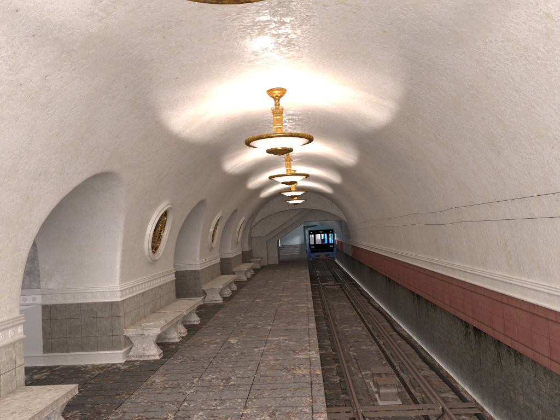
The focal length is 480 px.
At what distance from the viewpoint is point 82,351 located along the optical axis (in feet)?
25.4

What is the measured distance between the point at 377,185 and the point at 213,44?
8165mm

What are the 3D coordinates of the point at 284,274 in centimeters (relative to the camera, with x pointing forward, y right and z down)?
(2137, 18, 286)

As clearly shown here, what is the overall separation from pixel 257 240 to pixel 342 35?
918 inches

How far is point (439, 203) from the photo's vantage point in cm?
835

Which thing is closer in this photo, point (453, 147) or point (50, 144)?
point (50, 144)

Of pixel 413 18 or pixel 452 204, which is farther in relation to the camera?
pixel 452 204

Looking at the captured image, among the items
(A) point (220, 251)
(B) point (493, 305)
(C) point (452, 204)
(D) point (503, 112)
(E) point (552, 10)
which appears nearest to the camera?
(E) point (552, 10)

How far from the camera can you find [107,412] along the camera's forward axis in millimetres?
5510

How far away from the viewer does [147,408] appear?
18.3 ft

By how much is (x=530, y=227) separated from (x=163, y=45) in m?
4.34

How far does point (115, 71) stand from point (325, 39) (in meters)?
2.17

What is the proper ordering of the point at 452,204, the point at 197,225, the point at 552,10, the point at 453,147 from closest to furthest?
the point at 552,10, the point at 453,147, the point at 452,204, the point at 197,225

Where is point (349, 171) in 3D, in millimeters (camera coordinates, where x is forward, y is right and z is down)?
(13749, 1961, -1078)

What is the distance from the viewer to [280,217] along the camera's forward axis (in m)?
27.2

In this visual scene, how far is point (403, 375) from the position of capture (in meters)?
9.53

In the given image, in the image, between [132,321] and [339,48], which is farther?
[132,321]

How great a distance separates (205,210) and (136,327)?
221 inches

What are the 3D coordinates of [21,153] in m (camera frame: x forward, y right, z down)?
(4.41, -2.35, -0.51)

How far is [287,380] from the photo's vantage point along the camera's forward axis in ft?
20.8

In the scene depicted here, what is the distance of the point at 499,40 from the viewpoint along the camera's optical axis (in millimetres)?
3768

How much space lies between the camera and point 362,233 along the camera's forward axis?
2085 cm

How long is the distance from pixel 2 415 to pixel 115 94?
316 centimetres
